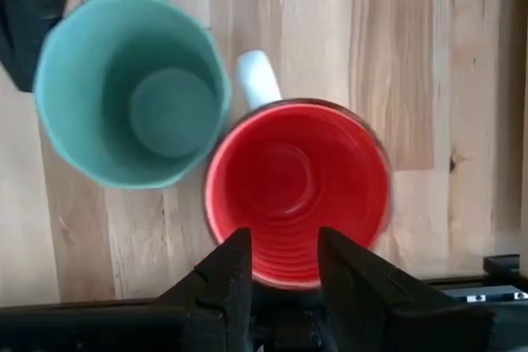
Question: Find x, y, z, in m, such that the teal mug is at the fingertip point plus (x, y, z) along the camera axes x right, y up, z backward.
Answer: (-0.096, 0.089, -0.119)

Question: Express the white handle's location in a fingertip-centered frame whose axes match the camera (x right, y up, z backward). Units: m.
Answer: (-0.010, 0.094, -0.128)

